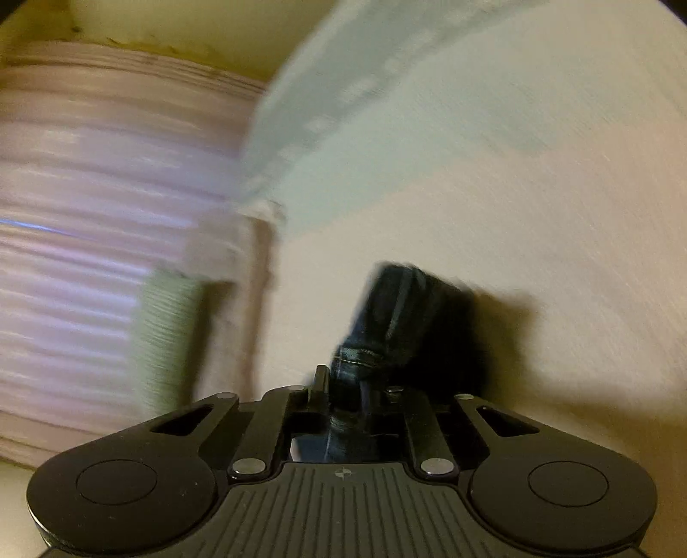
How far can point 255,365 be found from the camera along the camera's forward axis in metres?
0.702

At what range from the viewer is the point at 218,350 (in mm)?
702

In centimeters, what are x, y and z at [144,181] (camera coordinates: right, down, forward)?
(-105.0, -60.3, 143.1)

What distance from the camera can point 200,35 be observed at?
1.271m

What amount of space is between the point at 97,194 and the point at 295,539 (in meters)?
1.891

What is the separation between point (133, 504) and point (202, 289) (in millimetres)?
699

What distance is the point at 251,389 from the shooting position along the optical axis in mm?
702

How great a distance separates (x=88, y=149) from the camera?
1217 mm

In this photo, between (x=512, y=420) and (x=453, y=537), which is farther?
(x=512, y=420)

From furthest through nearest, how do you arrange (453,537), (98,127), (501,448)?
(98,127) > (501,448) > (453,537)

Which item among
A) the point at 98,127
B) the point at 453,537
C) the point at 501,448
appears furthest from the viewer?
the point at 98,127

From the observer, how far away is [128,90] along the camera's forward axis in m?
1.261

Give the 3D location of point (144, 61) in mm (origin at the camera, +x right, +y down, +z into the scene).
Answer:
(-1156, -1382, 1254)

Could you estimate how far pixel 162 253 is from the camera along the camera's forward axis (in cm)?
153.2

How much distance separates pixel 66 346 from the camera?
1.232m

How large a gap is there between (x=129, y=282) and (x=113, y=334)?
294 mm

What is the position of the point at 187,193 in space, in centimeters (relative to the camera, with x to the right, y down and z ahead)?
(-82.6, -54.5, 156.8)

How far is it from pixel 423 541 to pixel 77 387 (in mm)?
1961

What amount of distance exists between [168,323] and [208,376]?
161mm

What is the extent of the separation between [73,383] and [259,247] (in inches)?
60.07

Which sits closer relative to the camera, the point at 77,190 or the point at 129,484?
the point at 129,484

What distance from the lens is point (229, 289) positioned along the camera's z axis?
0.698 metres

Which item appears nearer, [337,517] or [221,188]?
[337,517]
